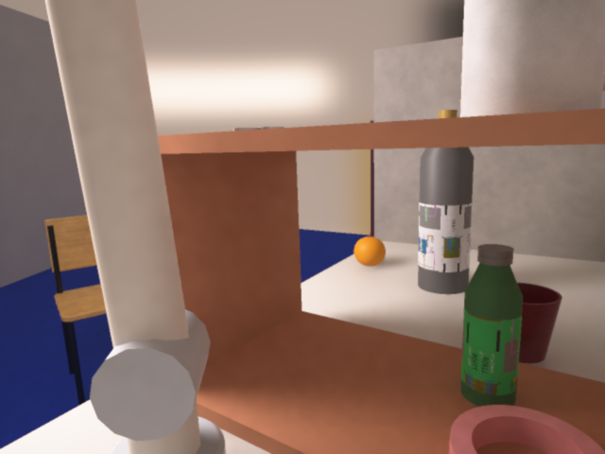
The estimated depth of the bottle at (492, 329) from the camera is 38.5 centimetres.
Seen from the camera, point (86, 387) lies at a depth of 219.0 centimetres.
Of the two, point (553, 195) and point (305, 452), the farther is point (553, 195).
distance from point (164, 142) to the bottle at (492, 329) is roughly 33.8 centimetres
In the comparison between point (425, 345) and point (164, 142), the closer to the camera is point (164, 142).
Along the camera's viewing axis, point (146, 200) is 28.1 centimetres out.
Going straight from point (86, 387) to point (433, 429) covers 227.9 centimetres.
